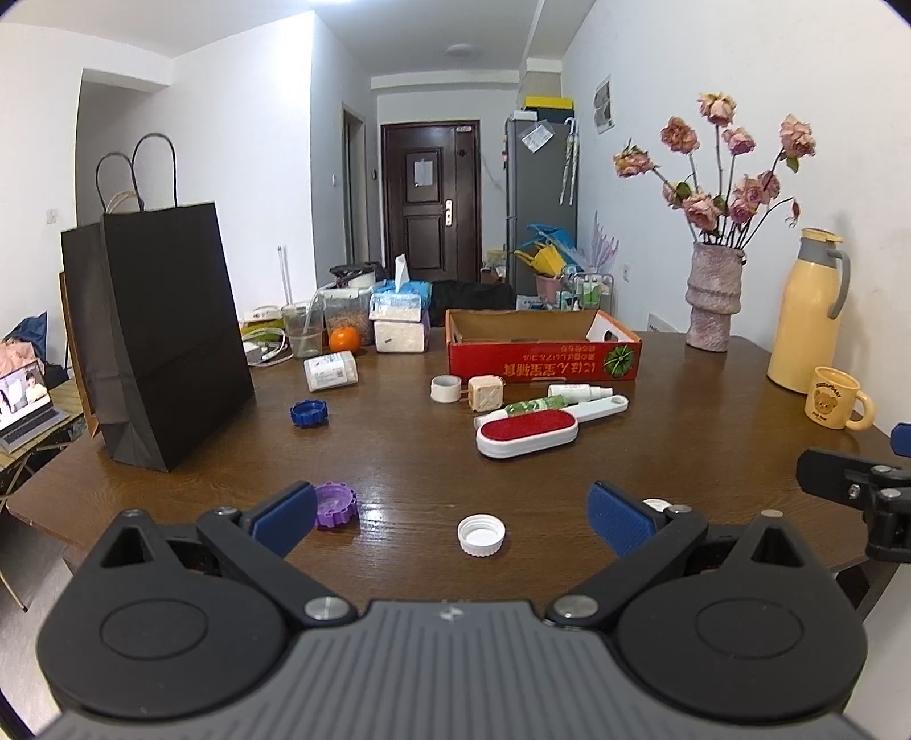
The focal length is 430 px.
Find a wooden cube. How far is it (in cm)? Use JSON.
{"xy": [485, 393], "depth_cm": 59.1}
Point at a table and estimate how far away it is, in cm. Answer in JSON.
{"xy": [684, 432], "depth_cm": 52.3}
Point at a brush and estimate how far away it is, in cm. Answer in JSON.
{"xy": [529, 429], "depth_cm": 49.6}
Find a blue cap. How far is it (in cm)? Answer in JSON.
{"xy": [308, 411], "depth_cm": 57.7}
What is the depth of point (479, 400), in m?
0.595
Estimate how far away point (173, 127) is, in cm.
247.3
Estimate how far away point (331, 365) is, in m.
0.672
